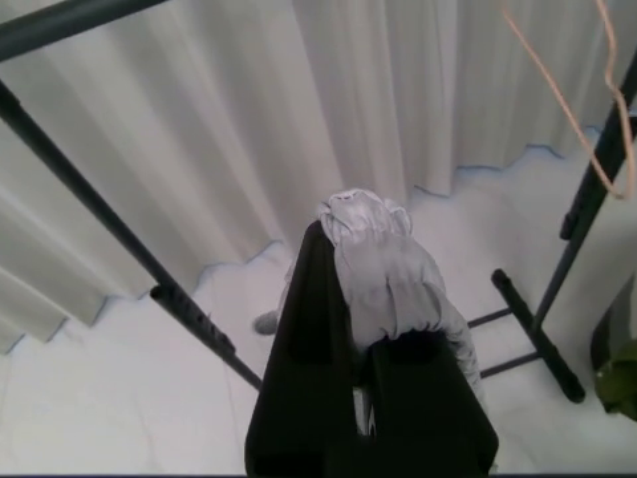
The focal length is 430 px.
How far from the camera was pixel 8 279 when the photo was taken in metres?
1.310

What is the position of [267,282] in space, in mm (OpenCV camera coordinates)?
(-177, 150, 1490)

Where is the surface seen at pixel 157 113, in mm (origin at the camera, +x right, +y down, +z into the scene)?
(-396, -308, 1045)

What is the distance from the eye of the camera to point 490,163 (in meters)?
1.558

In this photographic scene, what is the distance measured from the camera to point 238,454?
46.33 inches

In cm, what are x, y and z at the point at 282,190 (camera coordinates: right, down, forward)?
(-11.5, -15.1, 135.4)

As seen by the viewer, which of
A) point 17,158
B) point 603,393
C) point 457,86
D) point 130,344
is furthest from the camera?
point 130,344

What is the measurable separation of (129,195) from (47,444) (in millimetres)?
837

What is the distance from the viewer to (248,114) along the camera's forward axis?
113.0 centimetres

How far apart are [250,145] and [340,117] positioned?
10.52 inches

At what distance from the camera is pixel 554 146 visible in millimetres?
1542

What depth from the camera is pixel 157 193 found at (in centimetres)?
126.2

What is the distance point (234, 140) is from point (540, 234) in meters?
1.001

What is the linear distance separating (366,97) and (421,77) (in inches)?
6.22

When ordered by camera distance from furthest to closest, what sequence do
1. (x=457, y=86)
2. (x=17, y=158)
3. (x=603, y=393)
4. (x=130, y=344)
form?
(x=130, y=344), (x=457, y=86), (x=17, y=158), (x=603, y=393)

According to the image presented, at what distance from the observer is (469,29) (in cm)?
113.2

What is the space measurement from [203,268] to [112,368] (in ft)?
1.472

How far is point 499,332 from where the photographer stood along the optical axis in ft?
4.065

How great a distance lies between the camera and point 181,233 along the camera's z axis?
1409 millimetres

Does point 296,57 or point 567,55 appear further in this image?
point 567,55

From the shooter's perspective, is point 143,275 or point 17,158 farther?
point 143,275

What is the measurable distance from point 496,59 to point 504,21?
119 millimetres

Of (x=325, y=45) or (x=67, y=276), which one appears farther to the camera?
(x=67, y=276)
